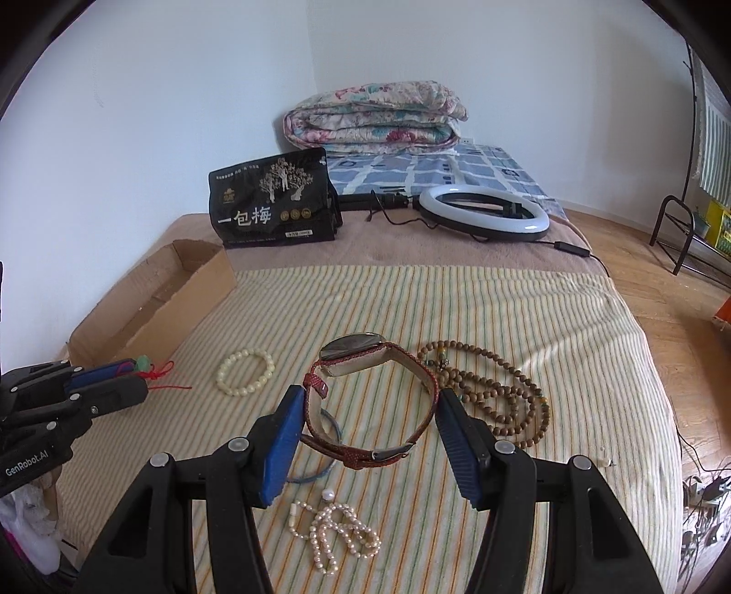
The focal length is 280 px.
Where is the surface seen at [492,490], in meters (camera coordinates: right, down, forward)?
(0.034, 0.048, 0.062)

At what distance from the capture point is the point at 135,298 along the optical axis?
0.344m

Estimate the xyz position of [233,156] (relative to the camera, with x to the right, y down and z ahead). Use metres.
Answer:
(-0.476, -0.571, 0.800)

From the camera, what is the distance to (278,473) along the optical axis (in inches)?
3.01

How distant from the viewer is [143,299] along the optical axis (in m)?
0.359

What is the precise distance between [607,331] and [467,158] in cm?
98.0

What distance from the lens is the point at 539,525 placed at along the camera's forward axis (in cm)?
13.1

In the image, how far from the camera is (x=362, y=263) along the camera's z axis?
389 mm

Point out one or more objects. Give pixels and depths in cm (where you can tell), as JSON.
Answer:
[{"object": "ring light", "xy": [484, 213]}, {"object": "blue bangle", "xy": [320, 475]}, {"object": "folded quilt", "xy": [375, 117], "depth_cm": 91.3}, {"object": "pearl strand", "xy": [328, 526]}, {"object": "black snack bag", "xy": [274, 201], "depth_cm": 42.5}, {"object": "cream bead bracelet", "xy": [246, 377]}]

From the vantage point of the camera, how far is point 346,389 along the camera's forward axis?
9.41 inches

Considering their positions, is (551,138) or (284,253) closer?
(284,253)

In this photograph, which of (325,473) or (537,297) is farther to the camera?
(537,297)

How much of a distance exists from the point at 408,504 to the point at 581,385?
193 millimetres

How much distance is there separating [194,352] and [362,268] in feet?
0.779

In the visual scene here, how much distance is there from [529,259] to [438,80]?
53.38 inches

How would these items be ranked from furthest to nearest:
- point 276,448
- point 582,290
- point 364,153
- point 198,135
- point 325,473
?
1. point 364,153
2. point 198,135
3. point 582,290
4. point 325,473
5. point 276,448

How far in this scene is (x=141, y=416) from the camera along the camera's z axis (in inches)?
8.72

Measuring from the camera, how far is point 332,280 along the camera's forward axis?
35.9 centimetres
